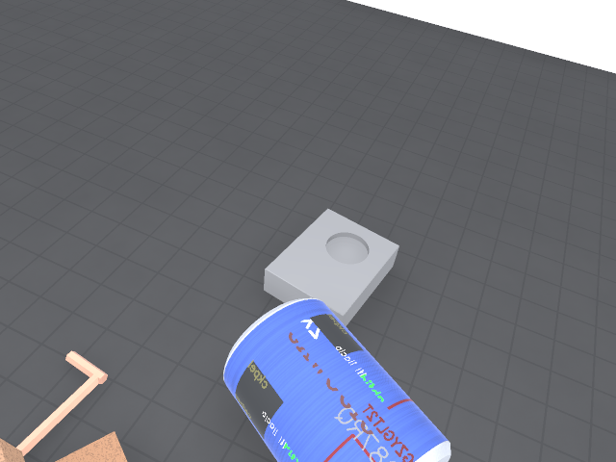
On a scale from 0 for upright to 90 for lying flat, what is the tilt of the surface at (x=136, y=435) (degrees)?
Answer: 90°.
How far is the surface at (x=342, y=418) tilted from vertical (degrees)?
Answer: 71°.
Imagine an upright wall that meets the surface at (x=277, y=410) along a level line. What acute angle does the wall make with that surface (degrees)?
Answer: 35°.
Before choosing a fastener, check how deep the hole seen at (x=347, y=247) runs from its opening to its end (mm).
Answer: 5mm.
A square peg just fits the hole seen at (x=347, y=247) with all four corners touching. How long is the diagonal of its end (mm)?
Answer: 33mm.
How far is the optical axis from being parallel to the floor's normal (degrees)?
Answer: 46°.
